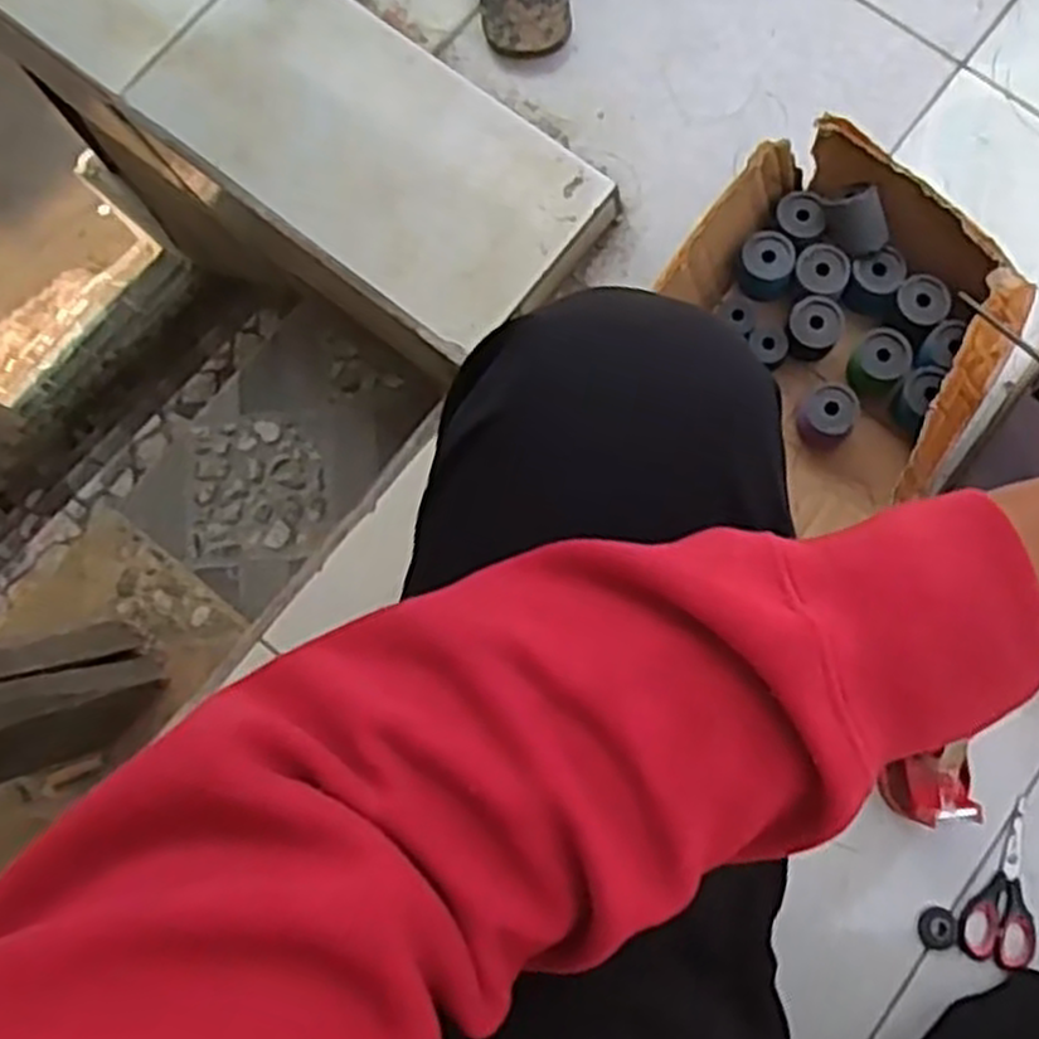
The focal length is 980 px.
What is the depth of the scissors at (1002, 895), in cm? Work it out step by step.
Edges: (1018, 804), (1017, 971)
True span parallel to the image plane ≈ 12.7 cm
Span in the image = √((1018 - 1017)² + (971 - 804)²) = 167 px
Depth = focal length × true span / span in the image = 980 × 12.7 / 167 = 74.5 cm
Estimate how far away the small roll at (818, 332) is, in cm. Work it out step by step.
Edges: (812, 295), (812, 362)
True span parallel to the image plane ≈ 5.7 cm
Span in the image = 362 - 295 = 67 px
Depth = focal length × true span / span in the image = 980 × 5.7 / 67 = 83.4 cm
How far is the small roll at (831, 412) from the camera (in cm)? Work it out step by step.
Edges: (827, 382), (827, 450)
True span parallel to the image plane ≈ 5.6 cm
Span in the image = 450 - 382 = 68 px
Depth = focal length × true span / span in the image = 980 × 5.6 / 68 = 80.7 cm
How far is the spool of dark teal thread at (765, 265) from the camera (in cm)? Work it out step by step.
Edges: (765, 229), (765, 301)
True span parallel to the image plane ≈ 6.2 cm
Span in the image = 301 - 229 = 72 px
Depth = focal length × true span / span in the image = 980 × 6.2 / 72 = 84.4 cm
